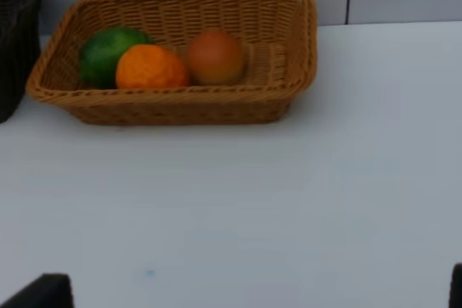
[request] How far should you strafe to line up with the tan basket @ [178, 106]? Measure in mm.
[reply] 59 millimetres left
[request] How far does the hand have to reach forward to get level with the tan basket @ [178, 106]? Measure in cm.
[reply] around 39.9 centimetres
